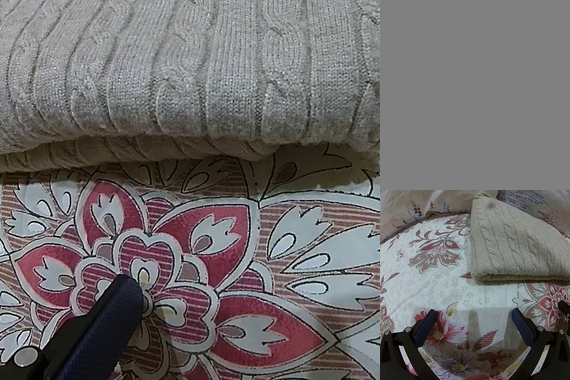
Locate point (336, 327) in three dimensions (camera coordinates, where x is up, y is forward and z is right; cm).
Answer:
(-5.1, 11.8, 5.1)

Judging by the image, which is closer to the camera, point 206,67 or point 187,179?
point 206,67

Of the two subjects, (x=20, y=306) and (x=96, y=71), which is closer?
(x=96, y=71)

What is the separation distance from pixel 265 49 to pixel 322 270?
0.083 meters

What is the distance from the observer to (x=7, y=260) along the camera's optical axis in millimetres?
169

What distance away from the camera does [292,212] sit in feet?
0.464

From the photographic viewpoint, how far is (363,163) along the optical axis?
5.48 inches

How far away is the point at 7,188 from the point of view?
0.629ft

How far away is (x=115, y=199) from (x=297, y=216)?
0.084m

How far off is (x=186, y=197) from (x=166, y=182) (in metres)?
0.012

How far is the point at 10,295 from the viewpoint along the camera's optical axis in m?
0.162

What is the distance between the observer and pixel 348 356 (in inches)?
4.44

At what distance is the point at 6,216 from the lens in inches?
7.20

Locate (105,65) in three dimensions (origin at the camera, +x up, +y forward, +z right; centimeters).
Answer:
(3.9, 11.2, -2.9)

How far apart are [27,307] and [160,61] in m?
0.127

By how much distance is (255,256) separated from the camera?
0.139 meters

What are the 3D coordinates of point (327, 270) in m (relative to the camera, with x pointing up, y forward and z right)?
(-0.031, 0.128, 0.051)

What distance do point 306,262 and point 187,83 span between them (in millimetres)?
80

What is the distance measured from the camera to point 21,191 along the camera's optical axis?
188mm

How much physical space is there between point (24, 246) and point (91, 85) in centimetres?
9.8
